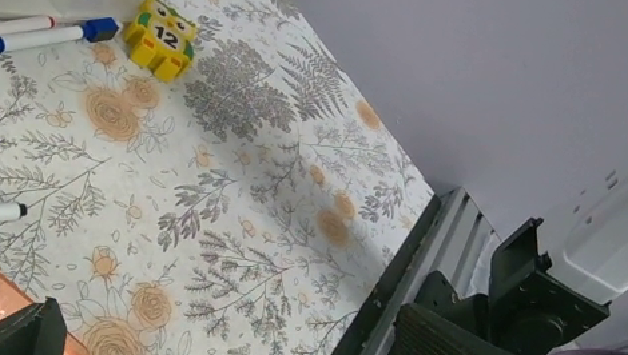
the spot at pixel (438, 298) distance from lens: 0.570 metres.
3D dist the spot at pixel (311, 87) to the spot at pixel (195, 82): 0.175 metres.
depth reading for the spot at pixel (195, 82): 0.483 metres.
depth at the spot at pixel (322, 223): 0.512 metres.
